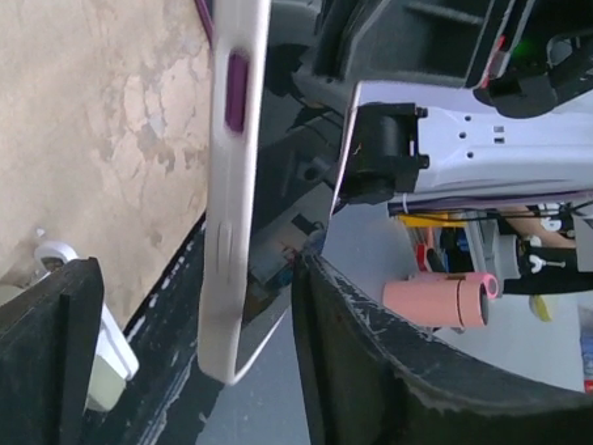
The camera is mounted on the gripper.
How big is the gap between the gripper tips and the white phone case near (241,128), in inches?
1.9 in
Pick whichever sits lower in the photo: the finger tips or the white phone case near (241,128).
the finger tips
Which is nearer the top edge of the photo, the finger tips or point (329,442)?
the finger tips
